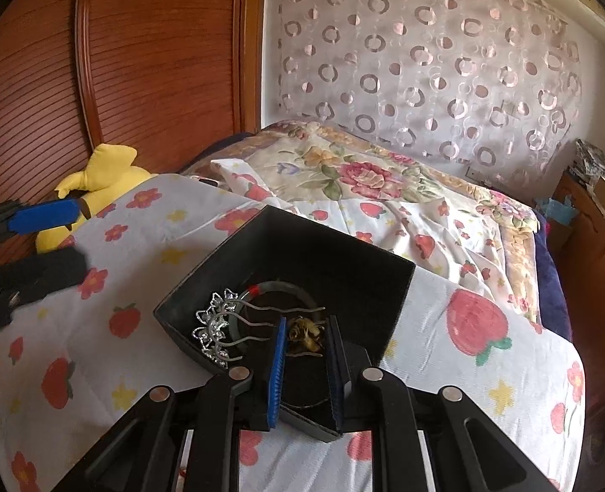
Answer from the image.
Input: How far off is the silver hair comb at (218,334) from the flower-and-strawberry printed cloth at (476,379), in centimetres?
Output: 21.1 centimetres
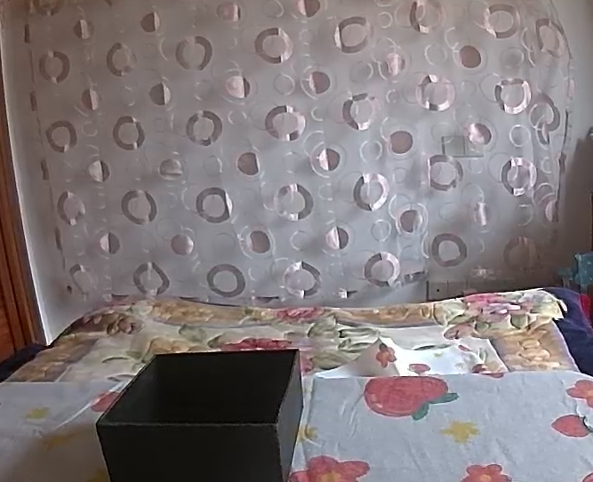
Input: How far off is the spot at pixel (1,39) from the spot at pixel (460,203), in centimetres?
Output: 216.2 centimetres
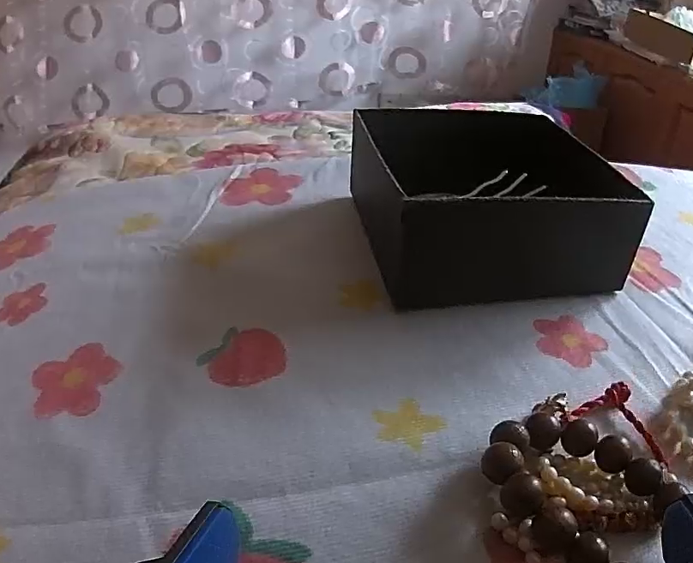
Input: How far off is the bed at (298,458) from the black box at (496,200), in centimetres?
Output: 12.8 centimetres
